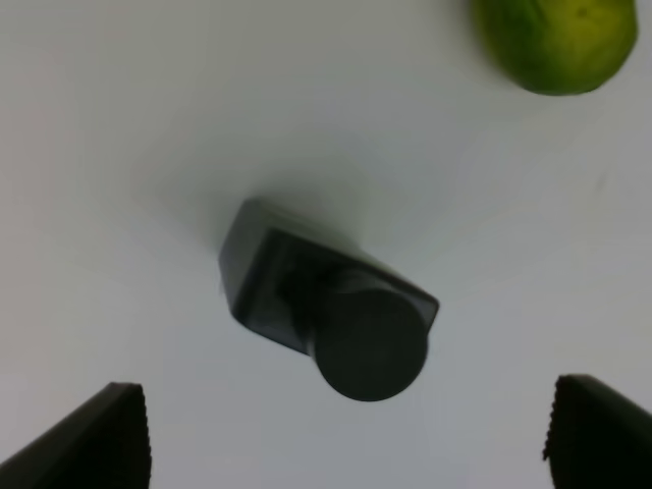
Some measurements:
How far ahead along the tool axis is the lime at (557, 41) from the TCP?

15.5cm.

The lime at (557, 41) sideways from the fingers: how far?

8.6cm right.

